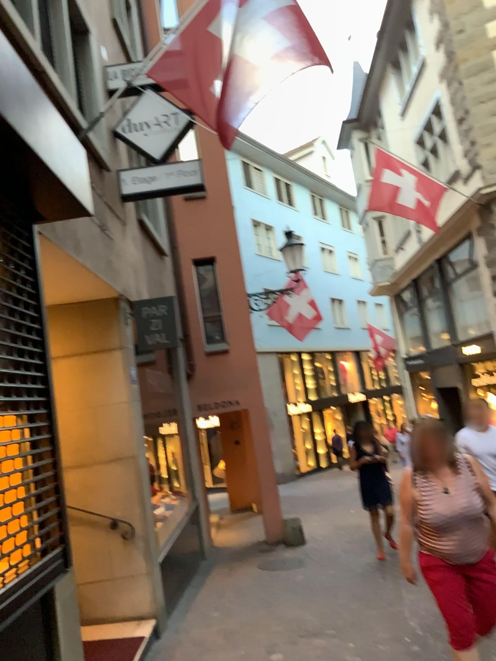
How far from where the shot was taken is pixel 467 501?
2.97 m

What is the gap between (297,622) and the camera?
15.0 feet

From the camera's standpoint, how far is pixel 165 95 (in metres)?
4.46

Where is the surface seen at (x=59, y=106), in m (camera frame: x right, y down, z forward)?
(-1.02, -1.18, 3.00)

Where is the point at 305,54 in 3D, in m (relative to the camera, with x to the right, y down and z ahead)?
(0.41, -1.88, 3.87)

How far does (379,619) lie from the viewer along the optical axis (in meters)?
4.37

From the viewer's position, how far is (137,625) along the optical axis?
4277mm

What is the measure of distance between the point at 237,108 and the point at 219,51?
82 centimetres

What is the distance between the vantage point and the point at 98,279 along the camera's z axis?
14.7 ft

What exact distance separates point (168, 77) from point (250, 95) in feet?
3.36

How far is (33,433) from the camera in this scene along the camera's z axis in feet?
9.21

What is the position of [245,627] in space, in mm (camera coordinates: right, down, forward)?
(-12, 2553, 4648)

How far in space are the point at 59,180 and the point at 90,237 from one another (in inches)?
62.7

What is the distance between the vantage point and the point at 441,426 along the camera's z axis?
3146 millimetres

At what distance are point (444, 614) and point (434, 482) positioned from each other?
700mm

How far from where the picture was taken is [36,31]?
3.69 metres
